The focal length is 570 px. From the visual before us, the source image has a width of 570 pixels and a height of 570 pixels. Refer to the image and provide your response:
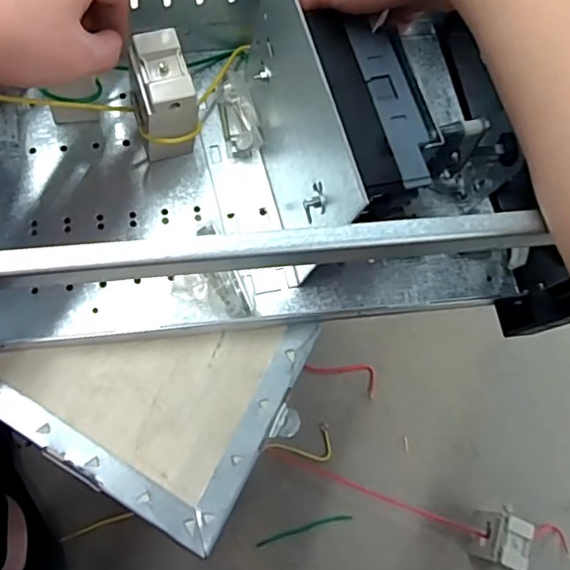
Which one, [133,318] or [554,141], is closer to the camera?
[554,141]

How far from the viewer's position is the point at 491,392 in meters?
0.943

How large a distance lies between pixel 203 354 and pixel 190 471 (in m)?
0.078

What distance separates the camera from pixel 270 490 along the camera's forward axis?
0.832m

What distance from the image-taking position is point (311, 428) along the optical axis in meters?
0.872

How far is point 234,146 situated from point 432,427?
2.073 feet

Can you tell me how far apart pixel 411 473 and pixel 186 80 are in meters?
0.715

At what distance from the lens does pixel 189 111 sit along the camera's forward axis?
1.242ft

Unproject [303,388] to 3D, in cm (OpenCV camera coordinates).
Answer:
(1.6, 14.7, 87.4)

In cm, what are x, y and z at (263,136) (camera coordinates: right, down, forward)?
(-2.0, -11.6, 43.6)

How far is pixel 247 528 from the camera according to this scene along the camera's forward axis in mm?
819

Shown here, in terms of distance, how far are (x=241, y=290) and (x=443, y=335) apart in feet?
1.951

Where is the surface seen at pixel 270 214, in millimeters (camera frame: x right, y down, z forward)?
(-15, -55, 439)

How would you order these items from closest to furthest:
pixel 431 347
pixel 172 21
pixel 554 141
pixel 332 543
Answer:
1. pixel 554 141
2. pixel 172 21
3. pixel 332 543
4. pixel 431 347

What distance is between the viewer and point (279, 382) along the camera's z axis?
0.415 m

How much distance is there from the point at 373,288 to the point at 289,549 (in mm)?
526

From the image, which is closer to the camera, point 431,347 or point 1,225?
point 1,225

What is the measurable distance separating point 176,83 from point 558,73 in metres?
0.220

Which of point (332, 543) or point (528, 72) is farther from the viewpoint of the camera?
point (332, 543)

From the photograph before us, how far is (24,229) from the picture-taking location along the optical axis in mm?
395

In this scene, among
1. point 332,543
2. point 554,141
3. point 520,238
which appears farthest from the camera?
point 332,543

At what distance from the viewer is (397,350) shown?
93.1 cm

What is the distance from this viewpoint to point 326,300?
1.415 feet
